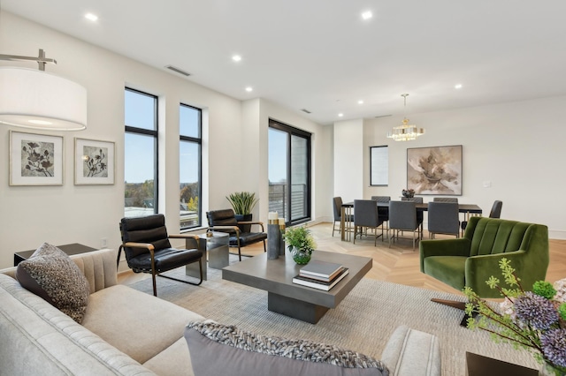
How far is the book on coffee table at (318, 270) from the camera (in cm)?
222.1
